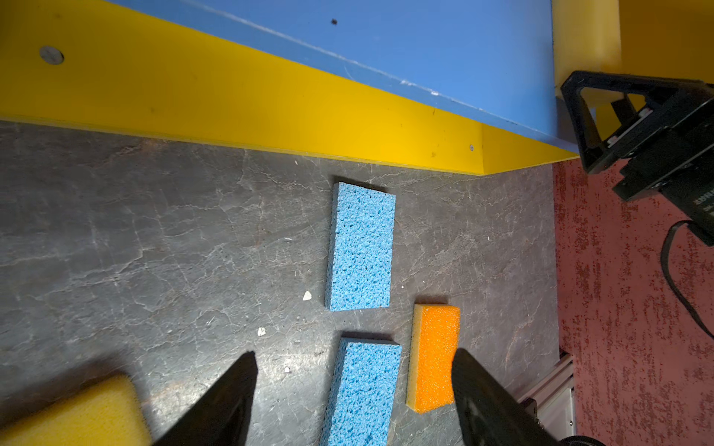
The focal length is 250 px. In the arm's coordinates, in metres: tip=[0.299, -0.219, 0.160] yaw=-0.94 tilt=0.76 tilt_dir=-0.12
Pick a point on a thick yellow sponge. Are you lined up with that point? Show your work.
Thick yellow sponge: pixel (435, 329)
Where the gripper would land if lowered vertically: (258, 294)
Gap right in the image ~ 0.206 m
Gap up in the image ~ -0.062 m
Image right, in the arm's axes = (cos(yaw), sin(yaw)) = (cos(-0.94), sin(-0.94)) = (0.590, -0.808)
Image up, in the arm's axes = (-sin(yaw), cos(yaw)) = (0.808, 0.590)
Move = gap right * image right + gap up * image up = 0.206 * (0.590, -0.808) + (-0.062) * (0.808, 0.590) = (0.071, -0.203) m
Target = tip + move = (0.299, -0.219) + (0.071, -0.203) = (0.370, -0.422) m
Length of the move = sqrt(0.071**2 + (-0.203)**2) = 0.215 m
Lined up (within 0.02 m)? 0.215 >= 0.02, so no
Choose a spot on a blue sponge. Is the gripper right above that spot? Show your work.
Blue sponge: pixel (363, 387)
Where the gripper would land if lowered vertically: (258, 294)
Gap right in the image ~ 0.100 m
Gap up in the image ~ -0.098 m
Image right, in the arm's axes = (cos(yaw), sin(yaw)) = (cos(-0.94), sin(-0.94)) = (0.590, -0.808)
Image up, in the arm's axes = (-sin(yaw), cos(yaw)) = (0.808, 0.590)
Move = gap right * image right + gap up * image up = 0.100 * (0.590, -0.808) + (-0.098) * (0.808, 0.590) = (-0.020, -0.139) m
Target = tip + move = (0.299, -0.219) + (-0.020, -0.139) = (0.279, -0.358) m
Length of the move = sqrt((-0.020)**2 + (-0.139)**2) = 0.140 m
Lined up (within 0.02 m)? 0.140 >= 0.02, so no
